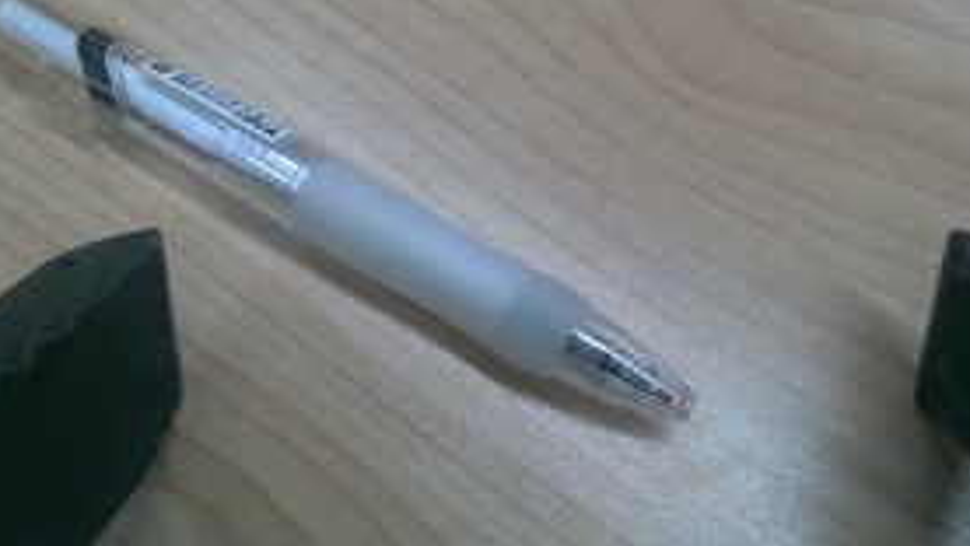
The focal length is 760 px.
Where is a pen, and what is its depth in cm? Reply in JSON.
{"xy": [513, 309], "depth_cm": 9.1}
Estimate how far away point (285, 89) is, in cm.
11.7
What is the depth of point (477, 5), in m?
0.124
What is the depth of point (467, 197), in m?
0.109
